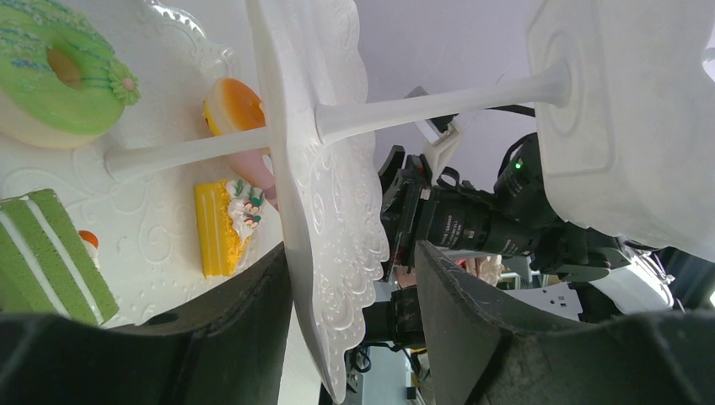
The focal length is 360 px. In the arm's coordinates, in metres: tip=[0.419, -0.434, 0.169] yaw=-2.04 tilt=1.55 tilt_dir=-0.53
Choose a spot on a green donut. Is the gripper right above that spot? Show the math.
Green donut: at (67, 86)
Where the gripper would land: (85, 291)
Error right in the picture ≈ -0.068 m
Error up in the picture ≈ 0.072 m
Picture right, in the arm's axes = (cos(yaw), sin(yaw)) = (cos(-2.04), sin(-2.04)) = (-0.452, -0.892)
Picture up, in the arm's axes = (-sin(yaw), cos(yaw)) = (0.892, -0.452)
Move = error right × picture right + error up × picture up = -0.068 × (-0.452, -0.892) + 0.072 × (0.892, -0.452) = (0.095, 0.028) m
New position = tip + move = (0.419, -0.434) + (0.095, 0.028) = (0.514, -0.406) m
Length of the move = √(0.095² + 0.028²) = 0.099 m
Lined up (within 0.02 m)? 0.099 ≥ 0.02, so no
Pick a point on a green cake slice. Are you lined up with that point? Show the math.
Green cake slice: at (51, 278)
Where the gripper would land: (85, 291)
Error right in the picture ≈ -0.034 m
Error up in the picture ≈ -0.012 m, ignoring height (the point only appears above the landing spot because of the viewpoint)
Picture right, in the arm's axes = (cos(yaw), sin(yaw)) = (cos(-2.04), sin(-2.04)) = (-0.452, -0.892)
Picture up, in the arm's axes = (-sin(yaw), cos(yaw)) = (0.892, -0.452)
Move = error right × picture right + error up × picture up = -0.034 × (-0.452, -0.892) + (-0.012) × (0.892, -0.452) = (0.005, 0.036) m
New position = tip + move = (0.419, -0.434) + (0.005, 0.036) = (0.424, -0.398) m
Length of the move = √(0.005² + 0.036²) = 0.036 m
Lined up (within 0.02 m)? 0.036 ≥ 0.02, so no
